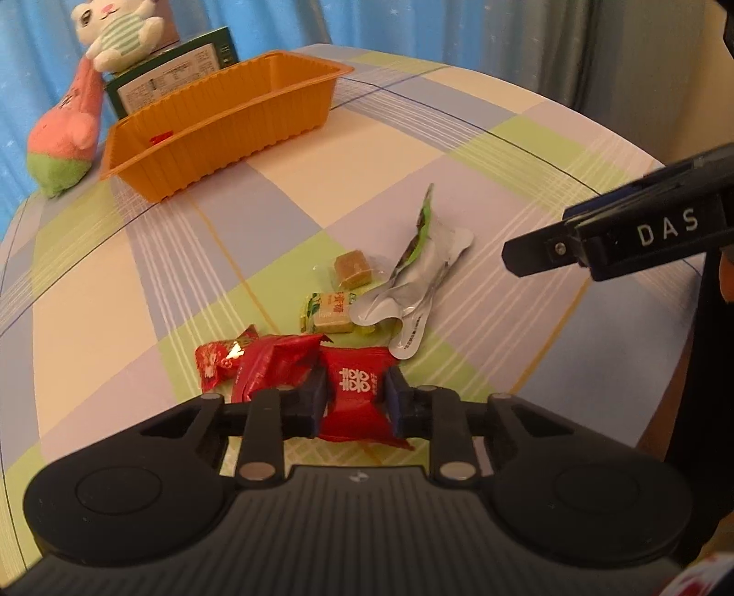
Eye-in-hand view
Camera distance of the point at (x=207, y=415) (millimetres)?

81 mm

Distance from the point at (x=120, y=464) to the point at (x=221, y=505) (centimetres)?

2.6 cm

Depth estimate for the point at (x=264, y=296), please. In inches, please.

8.6 in

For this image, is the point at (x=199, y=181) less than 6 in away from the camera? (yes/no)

No

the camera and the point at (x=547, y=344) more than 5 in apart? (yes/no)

Yes

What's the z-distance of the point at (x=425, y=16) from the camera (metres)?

0.709 m

